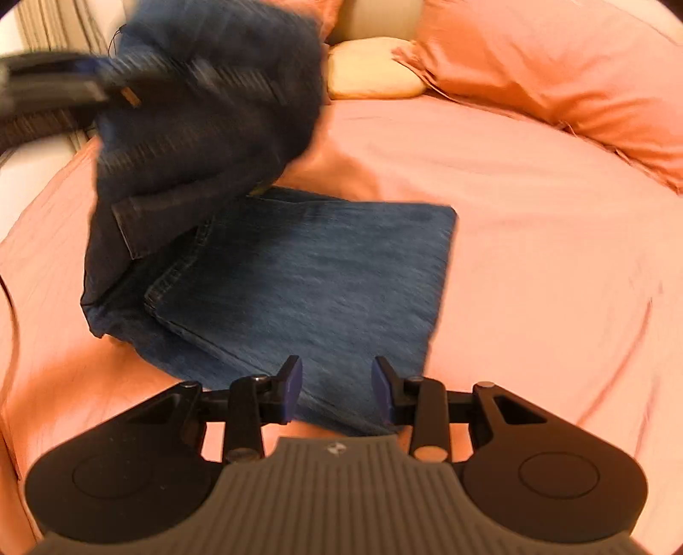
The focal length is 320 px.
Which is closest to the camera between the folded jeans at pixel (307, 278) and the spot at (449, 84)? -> That's the folded jeans at pixel (307, 278).
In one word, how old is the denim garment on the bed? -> Unknown
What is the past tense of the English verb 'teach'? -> The past tense of 'teach' is 'taught'.
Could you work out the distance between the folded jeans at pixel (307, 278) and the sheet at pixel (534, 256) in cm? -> roughly 23.3 centimetres
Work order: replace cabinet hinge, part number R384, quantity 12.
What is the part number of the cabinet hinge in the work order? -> The part number of the cabinet hinge is R384.
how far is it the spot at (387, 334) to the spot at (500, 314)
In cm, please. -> Around 10.6 centimetres.
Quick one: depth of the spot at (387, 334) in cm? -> The spot at (387, 334) sits about 26.1 centimetres away.
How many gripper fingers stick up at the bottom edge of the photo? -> Two fingers
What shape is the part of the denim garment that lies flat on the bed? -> Roughly rectangular
